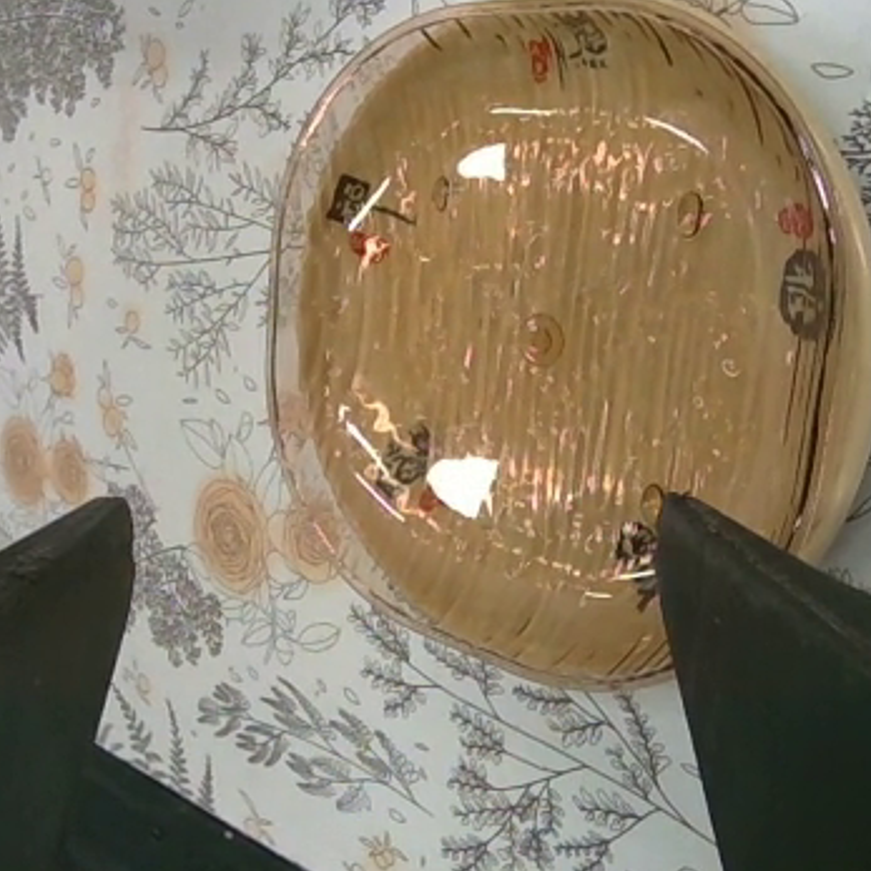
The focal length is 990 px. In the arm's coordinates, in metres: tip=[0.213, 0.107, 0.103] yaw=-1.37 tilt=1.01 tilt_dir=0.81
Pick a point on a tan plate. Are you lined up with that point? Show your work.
Tan plate: at (578, 284)
Where the gripper would land if it went straight down: (675, 447)
Gap right in the image ≈ -0.025 m
Gap up in the image ≈ 0.035 m
Image right, in the arm's axes = (cos(yaw), sin(yaw)) = (cos(-1.37), sin(-1.37)) = (0.199, -0.980)
Image up, in the arm's axes = (-sin(yaw), cos(yaw)) = (0.980, 0.199)
Move = gap right × image right + gap up × image up = -0.025 × (0.199, -0.980) + 0.035 × (0.980, 0.199) = (0.029, 0.031) m
New position = tip + move = (0.213, 0.107) + (0.029, 0.031) = (0.242, 0.138) m
Distance to move = √(0.029² + 0.031²) = 0.042 m
Lined up (within 0.02 m)? 0.042 ≥ 0.02, so no
